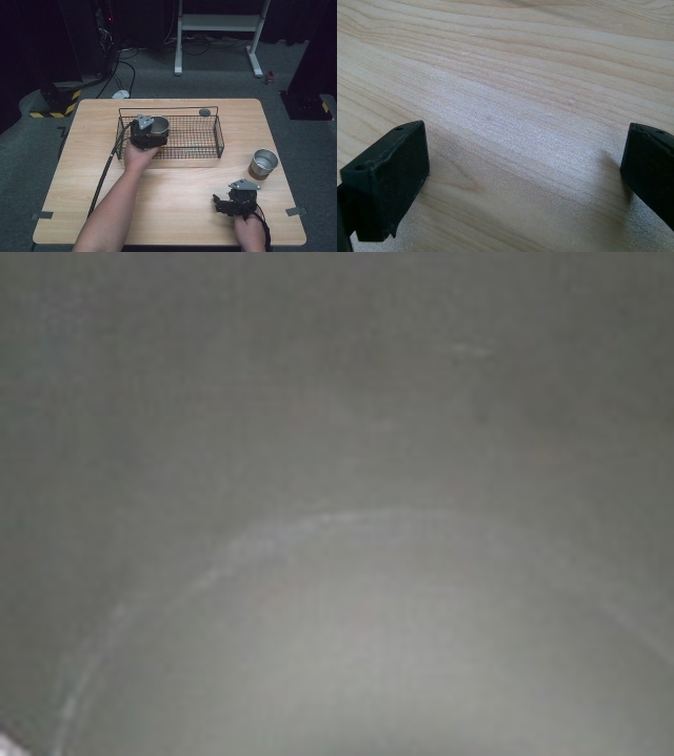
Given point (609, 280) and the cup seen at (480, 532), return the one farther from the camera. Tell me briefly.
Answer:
the cup seen at (480, 532)
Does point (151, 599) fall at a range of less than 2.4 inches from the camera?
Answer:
No.
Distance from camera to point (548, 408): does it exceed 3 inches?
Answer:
Yes.
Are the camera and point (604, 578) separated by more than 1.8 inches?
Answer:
Yes.
